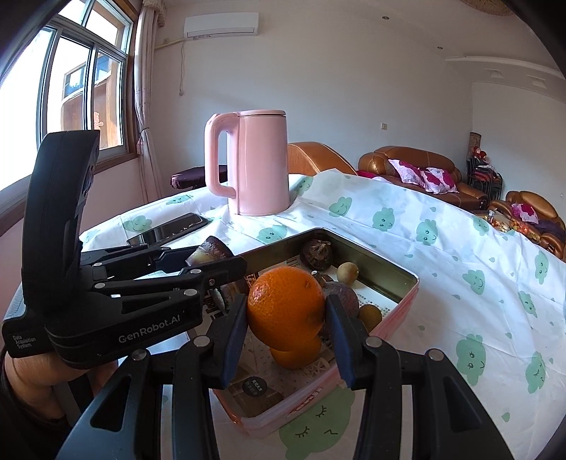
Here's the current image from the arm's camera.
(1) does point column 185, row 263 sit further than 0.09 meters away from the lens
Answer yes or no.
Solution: Yes
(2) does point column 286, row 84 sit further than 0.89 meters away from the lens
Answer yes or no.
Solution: Yes
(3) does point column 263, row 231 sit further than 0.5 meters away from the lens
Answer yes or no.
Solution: No
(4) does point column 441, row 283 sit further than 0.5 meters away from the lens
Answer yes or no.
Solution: No
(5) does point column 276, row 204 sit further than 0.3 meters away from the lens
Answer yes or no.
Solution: Yes
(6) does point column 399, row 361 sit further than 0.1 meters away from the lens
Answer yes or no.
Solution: No
